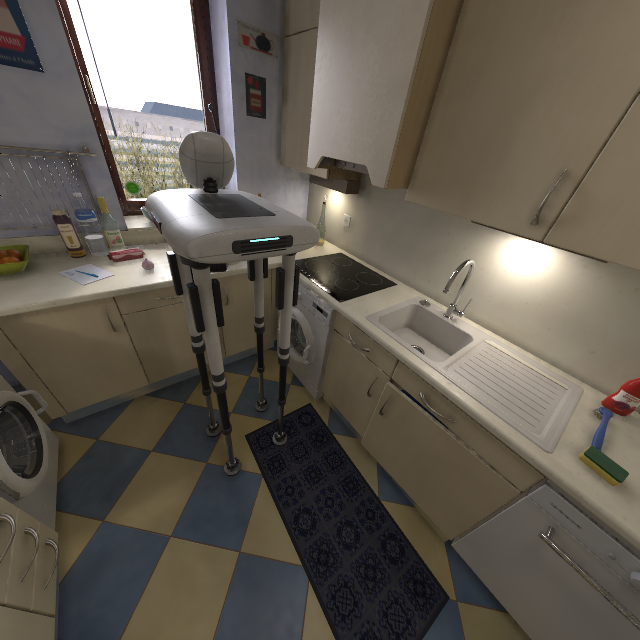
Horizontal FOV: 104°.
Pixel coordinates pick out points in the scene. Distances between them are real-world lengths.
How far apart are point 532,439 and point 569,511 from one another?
0.674 ft

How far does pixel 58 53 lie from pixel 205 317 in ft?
4.89

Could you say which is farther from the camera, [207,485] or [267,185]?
[267,185]

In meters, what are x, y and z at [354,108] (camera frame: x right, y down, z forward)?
(0.155, -0.952, 1.122)

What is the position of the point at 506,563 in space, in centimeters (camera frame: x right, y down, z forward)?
(74.3, 97.0, 99.3)

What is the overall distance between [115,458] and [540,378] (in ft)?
7.32

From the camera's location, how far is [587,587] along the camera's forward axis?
30.92 inches

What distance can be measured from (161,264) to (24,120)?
81.3 cm

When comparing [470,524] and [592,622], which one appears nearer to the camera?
[592,622]

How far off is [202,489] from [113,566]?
405 mm

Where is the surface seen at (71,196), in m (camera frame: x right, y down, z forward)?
(-1.387, -0.689, 1.392)

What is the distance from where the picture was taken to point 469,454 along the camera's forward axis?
983 millimetres

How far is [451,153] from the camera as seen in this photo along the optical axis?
1012 mm

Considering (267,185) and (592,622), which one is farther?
(267,185)

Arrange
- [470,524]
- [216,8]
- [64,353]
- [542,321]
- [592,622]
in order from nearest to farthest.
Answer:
1. [592,622]
2. [470,524]
3. [542,321]
4. [64,353]
5. [216,8]

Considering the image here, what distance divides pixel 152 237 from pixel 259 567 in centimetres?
198.9

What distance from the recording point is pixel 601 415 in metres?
0.94

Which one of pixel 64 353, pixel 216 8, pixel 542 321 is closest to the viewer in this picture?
pixel 542 321

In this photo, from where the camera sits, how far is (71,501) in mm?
1247

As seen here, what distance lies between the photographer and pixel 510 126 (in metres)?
0.85

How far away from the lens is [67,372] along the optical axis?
133.4 centimetres

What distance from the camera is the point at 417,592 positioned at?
3.732 ft

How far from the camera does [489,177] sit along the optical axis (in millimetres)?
935
